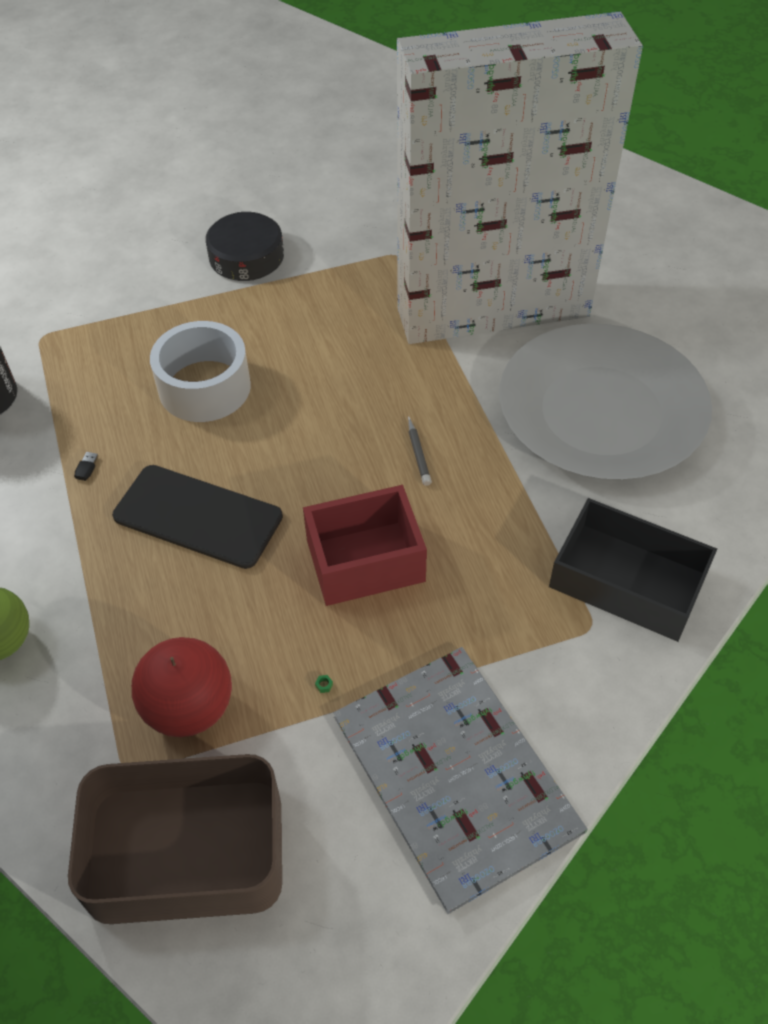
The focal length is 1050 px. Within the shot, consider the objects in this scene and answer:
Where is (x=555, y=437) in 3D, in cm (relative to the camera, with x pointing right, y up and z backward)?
(16.6, 7.2, -102.2)

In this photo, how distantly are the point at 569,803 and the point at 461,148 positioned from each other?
1.842ft

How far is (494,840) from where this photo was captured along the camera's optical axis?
2.568ft

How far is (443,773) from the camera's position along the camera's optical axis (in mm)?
814

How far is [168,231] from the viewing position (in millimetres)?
1223

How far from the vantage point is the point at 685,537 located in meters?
0.907

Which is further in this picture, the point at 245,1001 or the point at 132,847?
the point at 132,847

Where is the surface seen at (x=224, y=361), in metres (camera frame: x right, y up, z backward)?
(-0.165, 0.156, -1.091)

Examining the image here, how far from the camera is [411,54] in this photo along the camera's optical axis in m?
0.878

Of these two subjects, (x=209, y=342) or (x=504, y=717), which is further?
(x=209, y=342)

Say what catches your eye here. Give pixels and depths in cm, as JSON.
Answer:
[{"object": "box", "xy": [508, 170], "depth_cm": 95.6}, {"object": "plate", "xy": [605, 401], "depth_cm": 105.1}]

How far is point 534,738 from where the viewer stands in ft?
2.760

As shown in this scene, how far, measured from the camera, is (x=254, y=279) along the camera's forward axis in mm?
1165

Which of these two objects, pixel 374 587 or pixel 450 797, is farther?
pixel 374 587

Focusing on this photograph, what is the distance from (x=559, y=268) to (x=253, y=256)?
1.084 feet

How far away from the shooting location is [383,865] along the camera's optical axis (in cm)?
78.2

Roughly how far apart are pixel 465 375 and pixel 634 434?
0.181 meters

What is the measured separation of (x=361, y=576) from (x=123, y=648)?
0.693 feet
